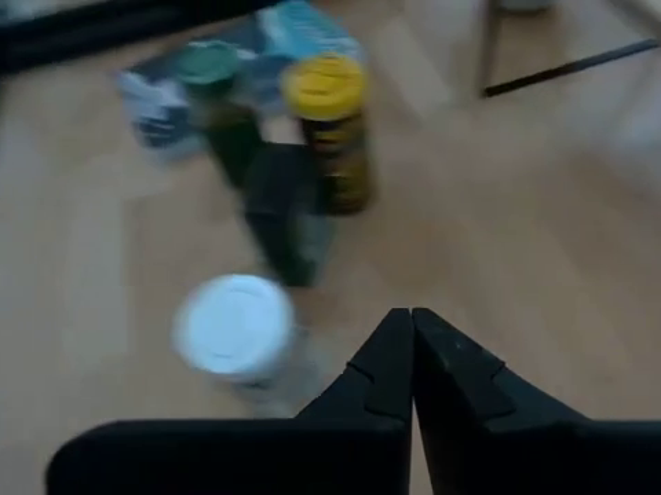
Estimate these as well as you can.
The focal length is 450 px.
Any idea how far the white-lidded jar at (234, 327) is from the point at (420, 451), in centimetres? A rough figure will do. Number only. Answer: 14
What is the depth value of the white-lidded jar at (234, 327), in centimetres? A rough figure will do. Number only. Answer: 19
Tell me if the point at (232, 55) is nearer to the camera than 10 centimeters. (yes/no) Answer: No.
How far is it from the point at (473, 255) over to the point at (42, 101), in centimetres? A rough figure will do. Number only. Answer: 45
